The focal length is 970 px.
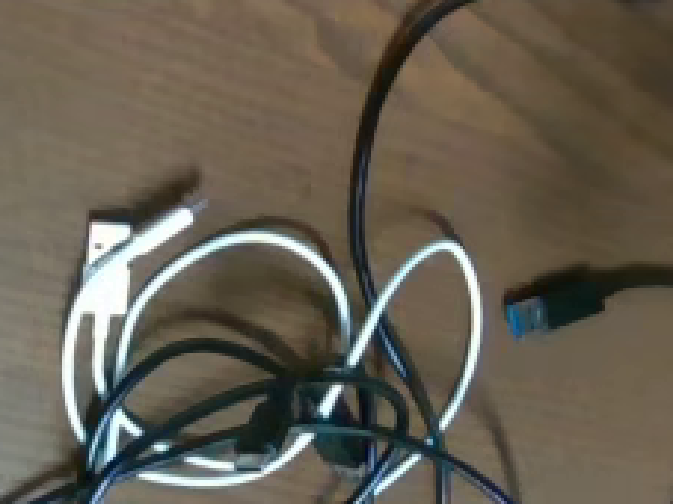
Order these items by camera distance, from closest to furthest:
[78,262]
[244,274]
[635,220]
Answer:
[78,262], [244,274], [635,220]

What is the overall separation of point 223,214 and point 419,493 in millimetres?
138

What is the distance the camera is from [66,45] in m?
0.252

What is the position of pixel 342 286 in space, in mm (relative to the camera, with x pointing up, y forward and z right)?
(-11, 319, 1)

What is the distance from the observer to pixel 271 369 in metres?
0.309

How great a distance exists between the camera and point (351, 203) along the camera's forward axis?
312mm

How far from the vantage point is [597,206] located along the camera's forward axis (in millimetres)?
372

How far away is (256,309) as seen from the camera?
0.995 ft

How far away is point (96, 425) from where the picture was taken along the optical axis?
0.279 metres

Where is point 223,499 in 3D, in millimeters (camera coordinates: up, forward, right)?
(-82, 313, -37)

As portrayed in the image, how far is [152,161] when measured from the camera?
273 millimetres

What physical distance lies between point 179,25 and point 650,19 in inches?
6.94

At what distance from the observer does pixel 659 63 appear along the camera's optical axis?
0.372 meters

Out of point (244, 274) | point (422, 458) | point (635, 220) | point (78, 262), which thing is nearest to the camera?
point (78, 262)

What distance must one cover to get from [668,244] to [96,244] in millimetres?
229

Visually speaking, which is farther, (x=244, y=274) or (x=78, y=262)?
(x=244, y=274)

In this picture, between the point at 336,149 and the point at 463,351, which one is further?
the point at 463,351

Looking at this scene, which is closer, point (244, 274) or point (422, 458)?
point (244, 274)

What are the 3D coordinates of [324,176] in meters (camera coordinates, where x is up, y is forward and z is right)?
(0.023, 0.305, -0.005)

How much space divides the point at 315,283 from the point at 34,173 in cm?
10.0

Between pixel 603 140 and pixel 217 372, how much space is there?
0.161 metres

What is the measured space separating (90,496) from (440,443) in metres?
0.133

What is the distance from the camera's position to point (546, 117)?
34.9 centimetres
